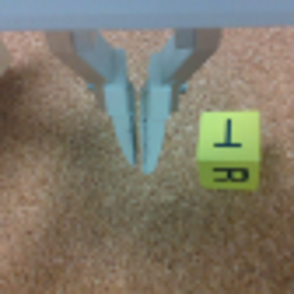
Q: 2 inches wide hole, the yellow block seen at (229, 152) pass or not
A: yep
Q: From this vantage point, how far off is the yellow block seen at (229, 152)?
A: 7.9 inches
